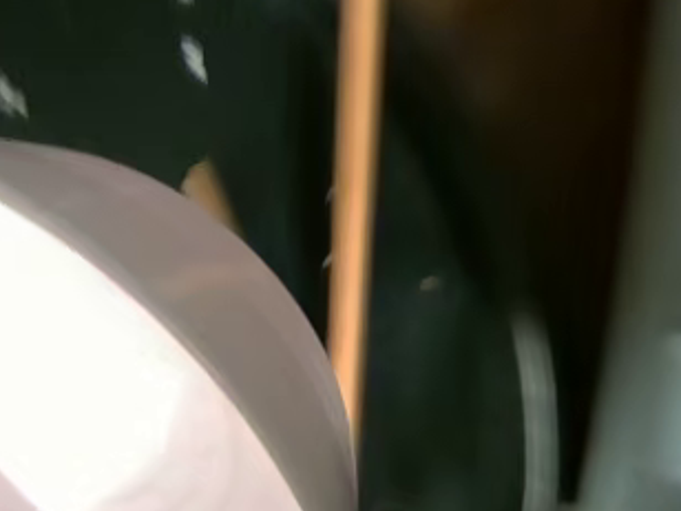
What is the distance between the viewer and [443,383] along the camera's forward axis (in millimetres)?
192

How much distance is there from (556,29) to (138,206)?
110 mm

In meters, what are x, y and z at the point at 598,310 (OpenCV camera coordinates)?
(0.066, 0.014, 0.183)

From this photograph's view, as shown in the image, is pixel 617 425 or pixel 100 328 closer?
pixel 100 328

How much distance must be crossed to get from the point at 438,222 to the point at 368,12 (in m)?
0.054

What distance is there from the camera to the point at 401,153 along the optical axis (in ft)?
0.597

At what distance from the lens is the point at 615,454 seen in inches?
6.67

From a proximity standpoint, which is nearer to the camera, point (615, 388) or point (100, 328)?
point (100, 328)

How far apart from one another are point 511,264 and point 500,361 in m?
0.026

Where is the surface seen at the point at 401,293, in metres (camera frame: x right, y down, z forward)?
(0.016, 0.010, 0.188)

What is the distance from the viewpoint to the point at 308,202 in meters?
0.186

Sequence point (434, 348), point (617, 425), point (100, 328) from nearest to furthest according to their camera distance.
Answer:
point (100, 328) → point (617, 425) → point (434, 348)

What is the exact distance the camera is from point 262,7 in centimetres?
17.9

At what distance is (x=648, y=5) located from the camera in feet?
0.567

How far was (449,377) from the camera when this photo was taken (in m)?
0.191

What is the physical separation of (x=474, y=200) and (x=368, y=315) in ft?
0.133

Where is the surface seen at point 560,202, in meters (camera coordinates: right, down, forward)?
(0.055, -0.013, 0.180)

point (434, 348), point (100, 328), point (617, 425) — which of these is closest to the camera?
point (100, 328)

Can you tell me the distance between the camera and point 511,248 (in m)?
0.183

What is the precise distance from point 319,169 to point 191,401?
0.072 meters

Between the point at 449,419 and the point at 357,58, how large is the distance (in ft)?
0.319

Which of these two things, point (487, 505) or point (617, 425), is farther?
point (487, 505)

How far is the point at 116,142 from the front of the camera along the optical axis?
7.39 inches
